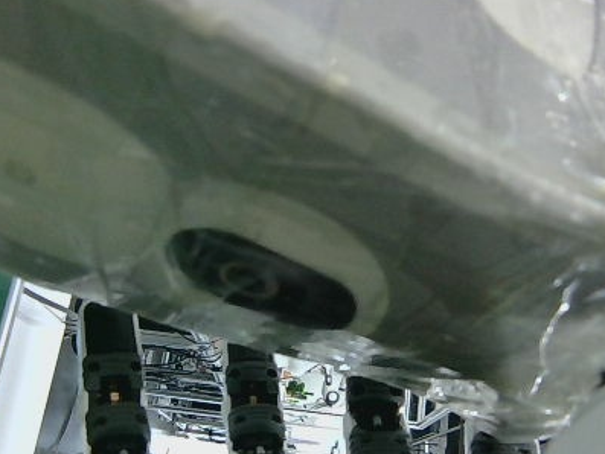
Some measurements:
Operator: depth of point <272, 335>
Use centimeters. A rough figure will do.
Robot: I'd estimate 16 centimeters.
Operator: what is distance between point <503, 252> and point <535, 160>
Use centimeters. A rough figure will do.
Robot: Looks like 2 centimeters.
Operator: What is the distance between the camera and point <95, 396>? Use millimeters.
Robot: 192 millimeters or so.
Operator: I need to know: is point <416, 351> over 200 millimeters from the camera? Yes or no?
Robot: no
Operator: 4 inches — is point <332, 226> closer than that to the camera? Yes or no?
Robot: no
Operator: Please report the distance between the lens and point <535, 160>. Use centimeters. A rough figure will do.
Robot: I'd say 12 centimeters.
